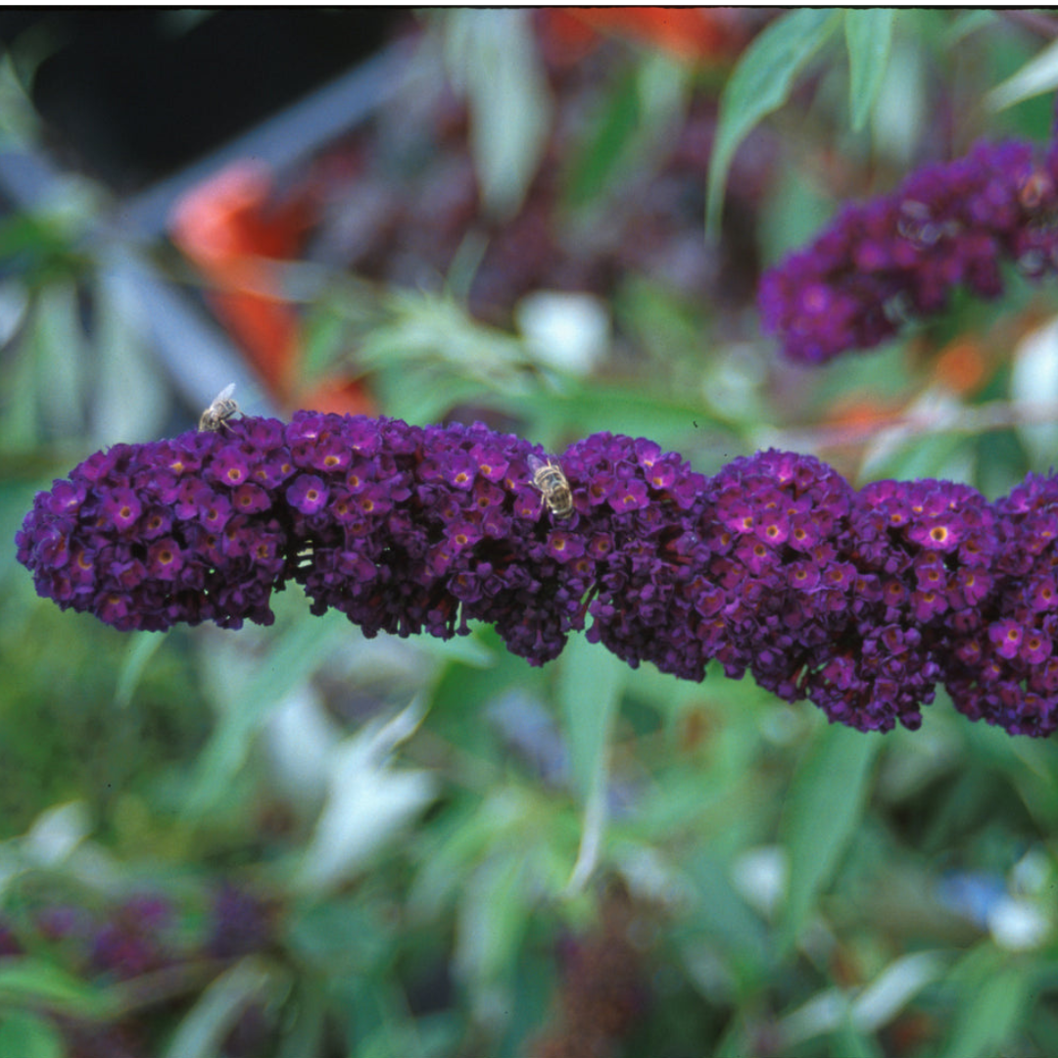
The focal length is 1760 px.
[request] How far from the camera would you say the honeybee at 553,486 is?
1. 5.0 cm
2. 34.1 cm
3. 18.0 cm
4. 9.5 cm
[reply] 2
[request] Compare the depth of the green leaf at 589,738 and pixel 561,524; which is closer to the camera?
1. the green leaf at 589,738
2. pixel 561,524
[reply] 2
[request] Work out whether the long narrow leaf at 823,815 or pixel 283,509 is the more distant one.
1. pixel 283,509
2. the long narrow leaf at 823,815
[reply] 2
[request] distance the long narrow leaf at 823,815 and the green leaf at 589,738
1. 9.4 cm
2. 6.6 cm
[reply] 2
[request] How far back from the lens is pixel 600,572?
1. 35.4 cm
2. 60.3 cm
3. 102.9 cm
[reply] 1
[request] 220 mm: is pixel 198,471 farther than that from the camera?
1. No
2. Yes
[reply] 2
